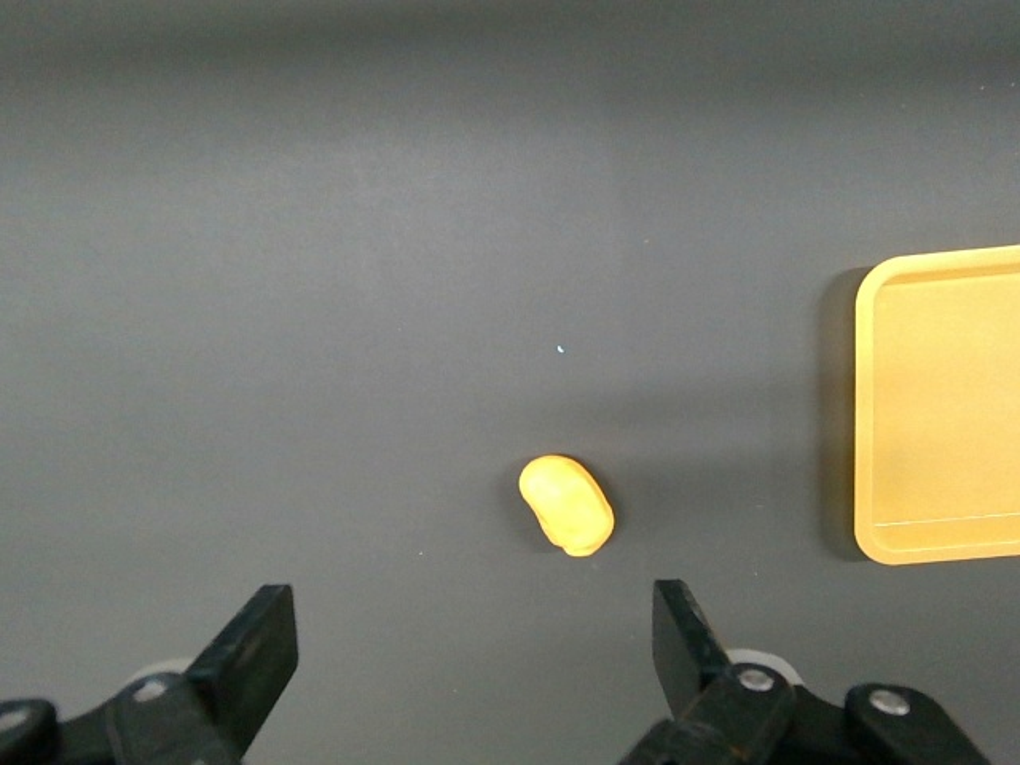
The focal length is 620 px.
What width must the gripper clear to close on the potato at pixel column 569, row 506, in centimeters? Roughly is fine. 6 cm
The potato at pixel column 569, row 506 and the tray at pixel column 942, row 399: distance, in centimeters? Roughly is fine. 34 cm
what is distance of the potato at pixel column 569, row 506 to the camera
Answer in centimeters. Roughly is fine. 50 cm
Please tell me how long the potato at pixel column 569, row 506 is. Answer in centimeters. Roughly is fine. 9 cm
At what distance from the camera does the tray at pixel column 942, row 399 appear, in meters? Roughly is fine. 0.53 m
